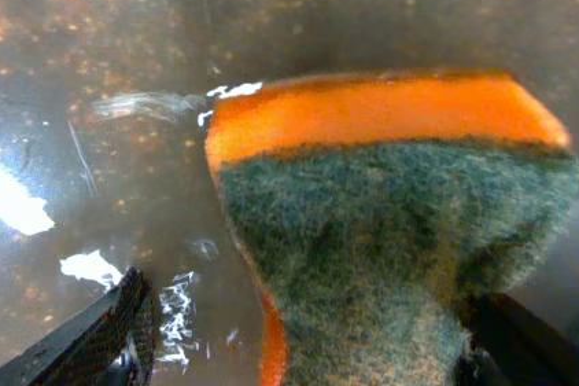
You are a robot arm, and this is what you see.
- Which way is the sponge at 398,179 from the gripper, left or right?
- right
